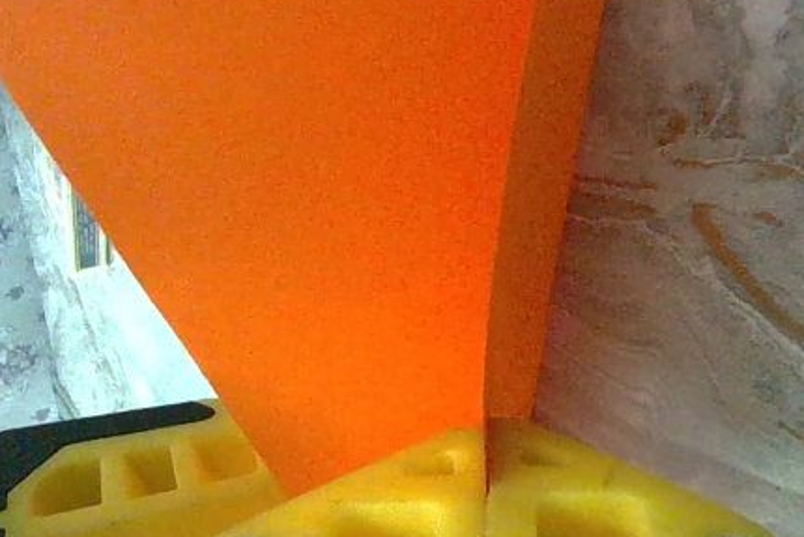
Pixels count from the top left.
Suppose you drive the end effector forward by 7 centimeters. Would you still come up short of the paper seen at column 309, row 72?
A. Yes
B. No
B. No
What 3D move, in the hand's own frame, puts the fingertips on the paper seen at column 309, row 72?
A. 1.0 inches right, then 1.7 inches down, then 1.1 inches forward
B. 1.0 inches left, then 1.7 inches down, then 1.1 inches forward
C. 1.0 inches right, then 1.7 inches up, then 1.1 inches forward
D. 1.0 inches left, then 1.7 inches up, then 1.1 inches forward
D. 1.0 inches left, then 1.7 inches up, then 1.1 inches forward
